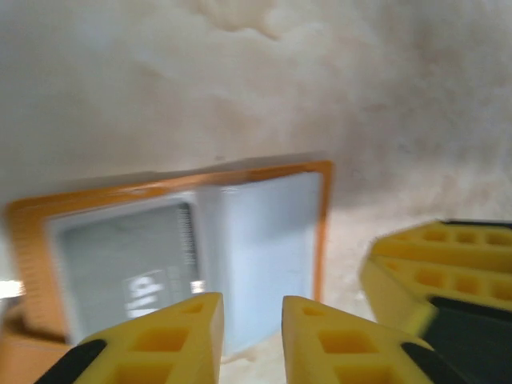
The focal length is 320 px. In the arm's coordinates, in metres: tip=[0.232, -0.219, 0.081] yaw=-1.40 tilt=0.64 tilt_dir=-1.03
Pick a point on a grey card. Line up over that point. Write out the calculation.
Grey card: at (121, 265)
Going straight down, the gripper lands at: (177, 245)
Error right in the picture ≈ -0.024 m
Error up in the picture ≈ -0.004 m
Picture right, in the arm's axes = (cos(yaw), sin(yaw)) = (cos(-1.40), sin(-1.40)) = (0.170, -0.985)
Picture up, in the arm's axes = (-sin(yaw), cos(yaw)) = (0.985, 0.170)
Move = error right · picture right + error up · picture up = -0.024 · (0.170, -0.985) + (-0.004) · (0.985, 0.170) = (-0.008, 0.023) m
Goal = tip + move = (0.232, -0.219) + (-0.008, 0.023) = (0.224, -0.196) m
Length of the move = √((-0.008)² + 0.023²) = 0.024 m
Lined up before moving (within 0.02 m)? 0.024 ≥ 0.02, so no
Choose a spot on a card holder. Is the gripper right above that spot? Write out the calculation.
Card holder: at (264, 232)
Going straight down, the gripper lands at: (177, 245)
Error right in the picture ≈ 0.047 m
Error up in the picture ≈ -0.003 m
Picture right, in the arm's axes = (cos(yaw), sin(yaw)) = (cos(-1.40), sin(-1.40)) = (0.170, -0.985)
Picture up, in the arm's axes = (-sin(yaw), cos(yaw)) = (0.985, 0.170)
Move = error right · picture right + error up · picture up = 0.047 · (0.170, -0.985) + (-0.003) · (0.985, 0.170) = (0.005, -0.047) m
Goal = tip + move = (0.232, -0.219) + (0.005, -0.047) = (0.237, -0.266) m
Length of the move = √(0.005² + (-0.047)²) = 0.047 m
Lined up (within 0.02 m)? 0.047 ≥ 0.02, so no
